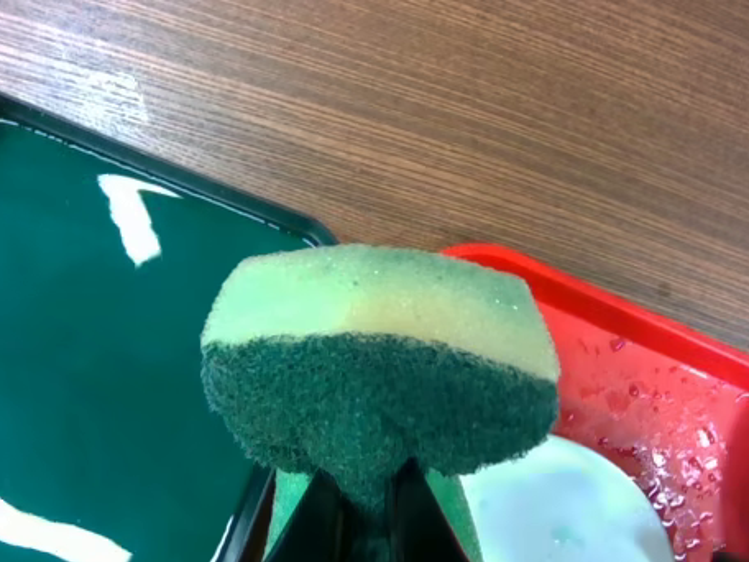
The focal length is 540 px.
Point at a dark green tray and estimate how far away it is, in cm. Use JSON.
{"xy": [51, 475], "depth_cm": 24.7}
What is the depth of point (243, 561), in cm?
25.5
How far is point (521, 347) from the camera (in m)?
0.082
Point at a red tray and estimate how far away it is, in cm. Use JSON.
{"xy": [716, 428], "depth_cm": 27.7}
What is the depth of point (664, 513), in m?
0.277
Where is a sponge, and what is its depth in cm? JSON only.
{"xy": [380, 359], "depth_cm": 7.6}
